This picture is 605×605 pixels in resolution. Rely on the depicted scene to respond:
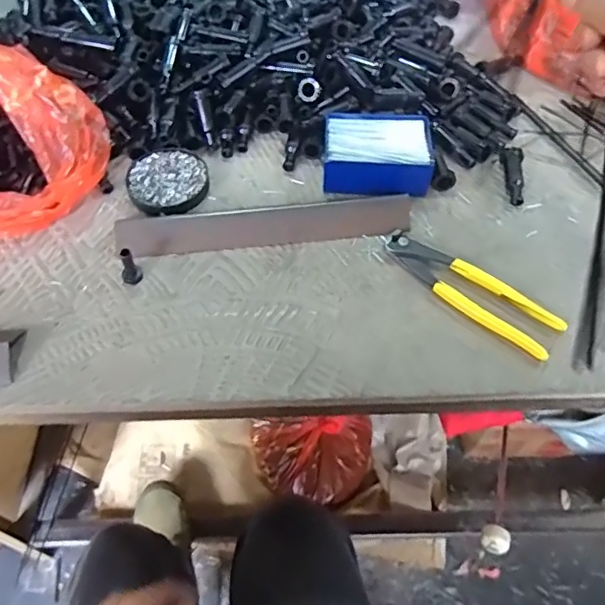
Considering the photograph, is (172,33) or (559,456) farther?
(559,456)

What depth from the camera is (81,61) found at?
0.62 m

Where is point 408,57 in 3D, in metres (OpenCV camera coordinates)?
(0.130, -0.301, 0.665)

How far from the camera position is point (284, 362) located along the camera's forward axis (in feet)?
1.58

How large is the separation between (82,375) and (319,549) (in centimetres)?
30.0

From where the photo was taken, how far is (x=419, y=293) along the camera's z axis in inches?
20.46

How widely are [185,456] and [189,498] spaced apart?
0.245 feet

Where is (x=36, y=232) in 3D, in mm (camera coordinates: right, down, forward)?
(-267, -71, 552)

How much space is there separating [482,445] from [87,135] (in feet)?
3.17

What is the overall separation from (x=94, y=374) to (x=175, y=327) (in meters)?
0.08

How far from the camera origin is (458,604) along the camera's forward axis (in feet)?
3.65

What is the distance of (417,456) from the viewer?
1223 millimetres

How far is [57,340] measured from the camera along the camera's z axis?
48.9 cm

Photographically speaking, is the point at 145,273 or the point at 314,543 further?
the point at 314,543

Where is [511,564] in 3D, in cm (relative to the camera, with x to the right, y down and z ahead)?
(39.7, 49.1, 117.1)

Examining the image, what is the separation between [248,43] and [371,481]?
885mm

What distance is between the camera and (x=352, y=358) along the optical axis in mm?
484

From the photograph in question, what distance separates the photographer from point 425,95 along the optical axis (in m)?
0.63

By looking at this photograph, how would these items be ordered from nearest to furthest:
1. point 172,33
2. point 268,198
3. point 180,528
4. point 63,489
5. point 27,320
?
point 27,320
point 268,198
point 172,33
point 180,528
point 63,489

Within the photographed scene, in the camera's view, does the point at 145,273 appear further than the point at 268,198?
No

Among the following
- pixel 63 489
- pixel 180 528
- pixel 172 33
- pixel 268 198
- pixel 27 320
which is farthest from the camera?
pixel 63 489

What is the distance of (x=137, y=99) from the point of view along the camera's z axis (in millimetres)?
596

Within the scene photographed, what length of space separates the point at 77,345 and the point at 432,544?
2.980 ft
